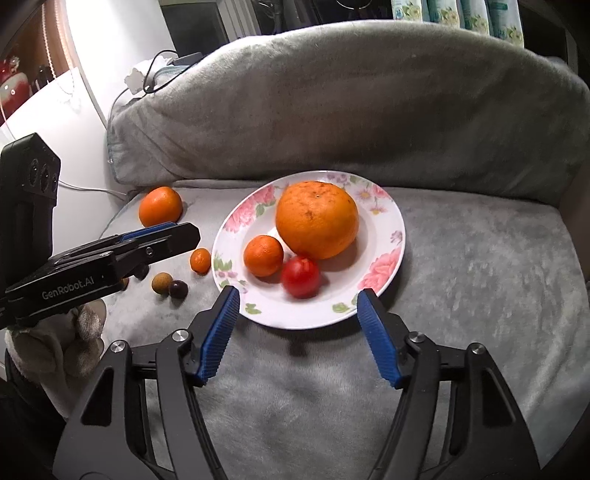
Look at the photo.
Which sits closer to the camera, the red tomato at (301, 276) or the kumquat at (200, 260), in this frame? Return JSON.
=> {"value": "red tomato"}
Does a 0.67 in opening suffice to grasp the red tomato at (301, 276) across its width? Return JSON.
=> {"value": false}
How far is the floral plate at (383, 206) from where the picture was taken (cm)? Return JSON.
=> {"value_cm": 20.1}
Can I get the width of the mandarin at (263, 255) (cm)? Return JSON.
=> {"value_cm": 3.6}
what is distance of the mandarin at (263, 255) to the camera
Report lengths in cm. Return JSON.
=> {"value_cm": 19.0}
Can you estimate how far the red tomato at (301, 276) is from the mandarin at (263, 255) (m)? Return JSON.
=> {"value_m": 0.039}
